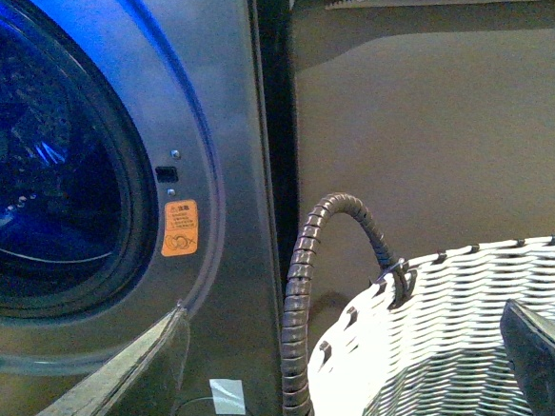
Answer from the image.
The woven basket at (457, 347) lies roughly 30.3 cm from the fingertips.
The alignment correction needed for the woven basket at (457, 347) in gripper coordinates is 13.5 cm to the right and 20.7 cm down.
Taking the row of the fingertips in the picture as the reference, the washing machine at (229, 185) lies above it.
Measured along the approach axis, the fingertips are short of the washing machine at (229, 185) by 23.6 cm.
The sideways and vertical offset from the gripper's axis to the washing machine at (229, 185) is 7.6 cm to the left and 6.7 cm down.
